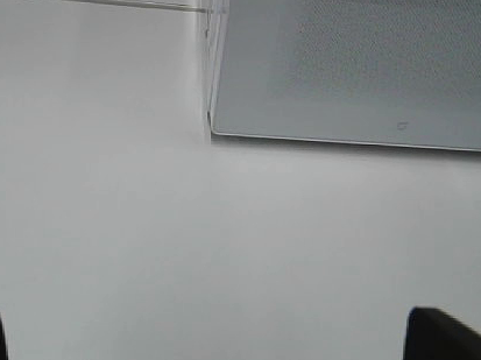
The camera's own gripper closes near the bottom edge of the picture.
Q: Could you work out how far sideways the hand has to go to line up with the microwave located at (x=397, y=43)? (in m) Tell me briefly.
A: 0.142 metres right or so.
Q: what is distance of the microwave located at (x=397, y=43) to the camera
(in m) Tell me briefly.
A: Approximately 0.419 metres.
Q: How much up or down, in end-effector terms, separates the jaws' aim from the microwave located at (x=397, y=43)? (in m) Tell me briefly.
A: Just 0.032 metres up.
